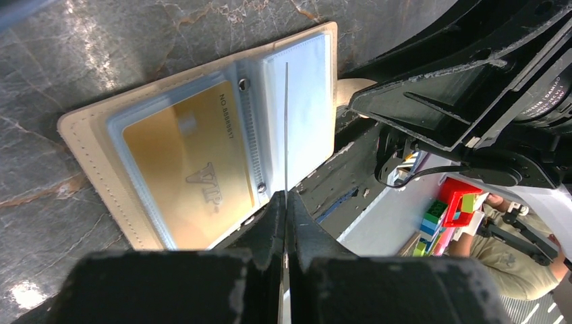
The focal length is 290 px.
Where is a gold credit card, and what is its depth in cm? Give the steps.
Position in the image: (185, 144)
Endpoints: (151, 194), (243, 150)
Apparent span = √((243 - 151)² + (194 - 150)²) = 102 px
Physical span ≈ 5.5 cm
Depth = focal length × physical span / apparent span = 290 × 5.5 / 102 = 15.6 cm
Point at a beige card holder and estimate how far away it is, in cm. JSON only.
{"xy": [84, 124], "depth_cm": 10.7}
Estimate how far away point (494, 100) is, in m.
0.182
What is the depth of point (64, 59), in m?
0.096
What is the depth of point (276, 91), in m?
0.162
